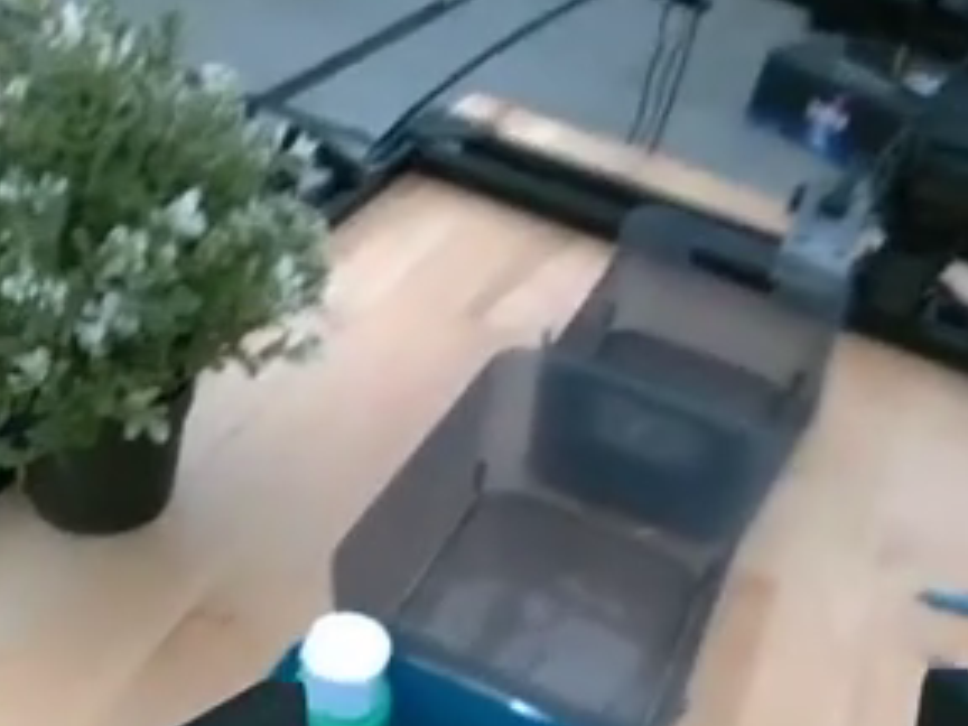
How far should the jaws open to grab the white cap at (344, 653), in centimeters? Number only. 2.7
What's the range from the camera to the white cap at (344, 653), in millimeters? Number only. 337
